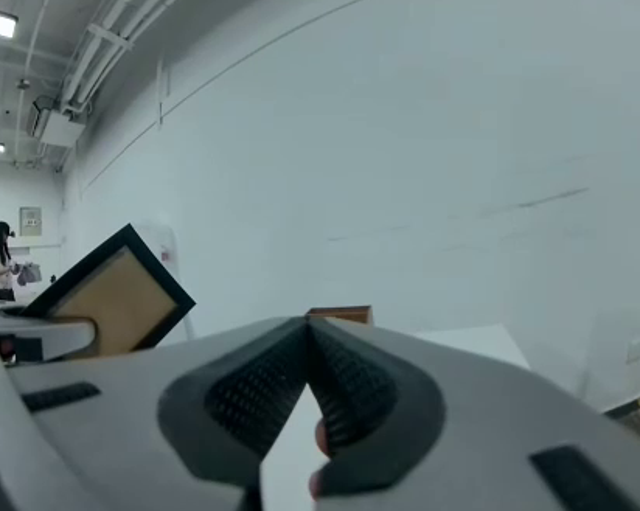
From the viewpoint of this photo, pixel (106, 330) is 175 mm away.
Between pixel (208, 5) and pixel (508, 93), the lens is nearest to pixel (508, 93).
A string stretched from pixel (106, 330) to pixel (300, 225) would measure 885 mm.
From the lens, pixel (314, 8) is about 805 mm away.
Pixel (347, 271) sits 972 mm from the camera.
The distance from the camera to pixel (313, 205) is 990 mm.
